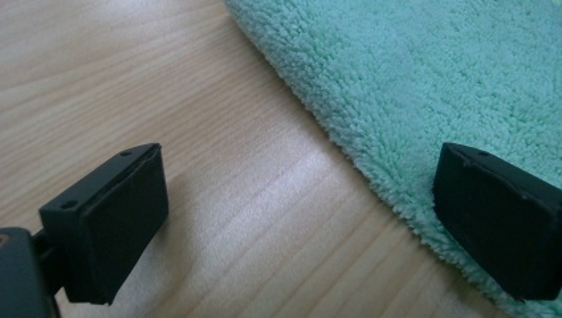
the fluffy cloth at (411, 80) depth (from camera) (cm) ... 10.8
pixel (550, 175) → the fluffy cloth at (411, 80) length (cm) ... 5.5
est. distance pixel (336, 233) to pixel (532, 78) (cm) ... 10.4
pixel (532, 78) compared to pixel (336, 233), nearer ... pixel (336, 233)
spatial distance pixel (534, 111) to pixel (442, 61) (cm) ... 3.8
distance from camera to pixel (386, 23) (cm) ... 12.0
